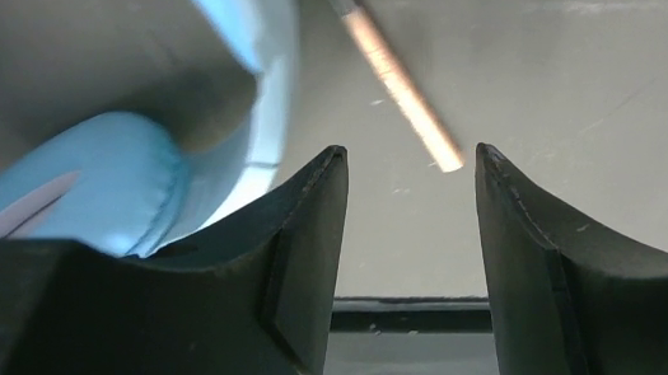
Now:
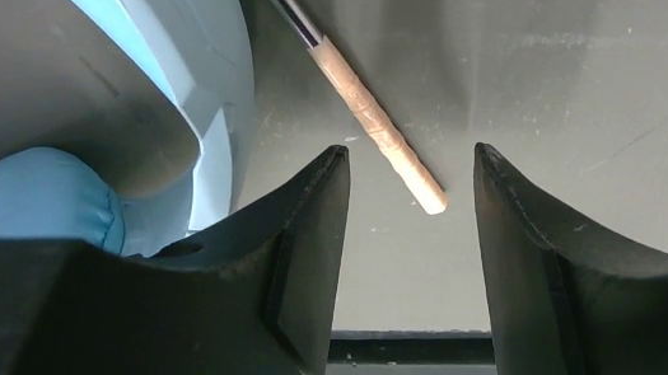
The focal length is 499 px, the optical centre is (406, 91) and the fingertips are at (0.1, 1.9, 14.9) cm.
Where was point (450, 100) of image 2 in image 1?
[465, 62]
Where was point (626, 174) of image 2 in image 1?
[622, 133]
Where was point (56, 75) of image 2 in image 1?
[130, 46]
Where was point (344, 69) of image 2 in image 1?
[373, 34]
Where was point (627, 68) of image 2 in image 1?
[617, 31]
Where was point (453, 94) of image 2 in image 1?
[468, 57]
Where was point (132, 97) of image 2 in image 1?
[193, 64]
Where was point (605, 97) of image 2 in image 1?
[599, 59]
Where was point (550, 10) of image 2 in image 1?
out of view
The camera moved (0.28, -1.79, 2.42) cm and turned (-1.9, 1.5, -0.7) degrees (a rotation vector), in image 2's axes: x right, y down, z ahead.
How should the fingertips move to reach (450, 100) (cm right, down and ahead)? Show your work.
Match in image 1: (465, 62)
Lens distortion: small
Without the rotation = (465, 62) rotated by (1.9, -1.5, 0.7) degrees = (452, 46)
Disparity in y = 46 - 100 = -54 px
Pixels from centre = 46 - 91 = -45 px
Depth = (focal length × move down - pixels from centre × move ahead) / disparity = (499 × (-1.79) - (-45) × 2.42) / (-54) = (-893.21 - (-108.9)) / (-54) = -784.31 / (-54) = 14.5 cm
Right of the camera = (x - centre x) × depth / focal length = (450 - 406) × 14.5 / 499 = 1.3 cm
Down from the camera = (y - centre y) × depth / focal length = (100 - 91) × 14.5 / 499 = 0.3 cm
Offset = (right, down, depth) - fingertips = (1.3, 0.3, 14.5) - (0.1, 1.9, 14.9) = (1.2, -1.6, -0.4) cm
Between the fingers? maybe
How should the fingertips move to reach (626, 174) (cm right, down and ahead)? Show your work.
Match in image 1: (622, 133)
Lens distortion: small
Without the rotation = (622, 133) rotated by (1.9, -1.5, 0.7) degrees = (606, 119)
Disparity in y = 119 - 174 = -55 px
Pixels from centre = 119 - 91 = 28 px
Depth = (focal length × move down - pixels from centre × move ahead) / disparity = (499 × (-1.79) - 28 × 2.42) / (-55) = (-893.21 - 67.76) / (-55) = -960.97 / (-55) = 17.5 cm
Right of the camera = (x - centre x) × depth / focal length = (626 - 406) × 17.5 / 499 = 7.7 cm
Down from the camera = (y - centre y) × depth / focal length = (174 - 91) × 17.5 / 499 = 2.9 cm
Offset = (right, down, depth) - fingertips = (7.7, 2.9, 17.5) - (0.1, 1.9, 14.9) = (7.6, 1.0, 2.6) cm
Between the fingers? no
